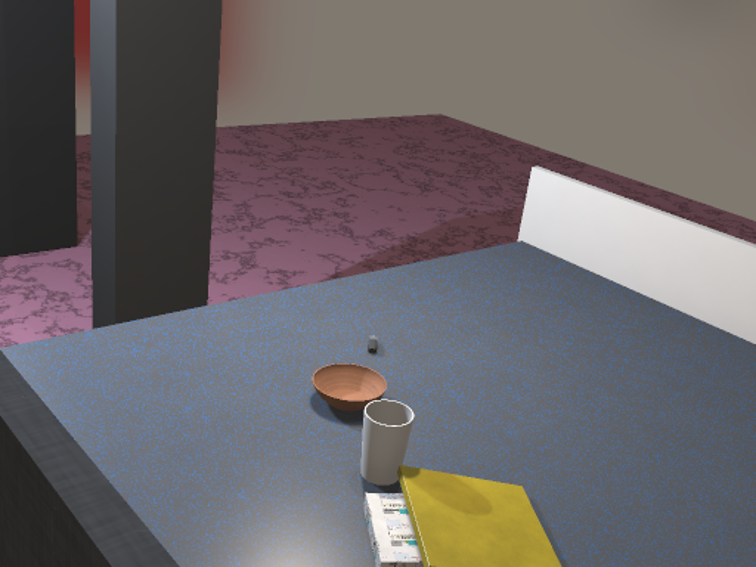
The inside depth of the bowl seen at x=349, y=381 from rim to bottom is 0.029 meters.
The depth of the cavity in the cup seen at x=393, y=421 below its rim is 0.084 meters.
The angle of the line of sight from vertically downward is 67 deg.
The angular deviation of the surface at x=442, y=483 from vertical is 80 deg.
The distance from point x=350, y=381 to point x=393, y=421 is 0.194 meters.
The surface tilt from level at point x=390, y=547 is 0 deg.
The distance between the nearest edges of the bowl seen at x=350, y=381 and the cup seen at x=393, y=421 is 0.094 meters.
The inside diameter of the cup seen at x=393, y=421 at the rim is 0.057 meters.
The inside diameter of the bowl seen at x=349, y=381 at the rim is 0.102 meters.
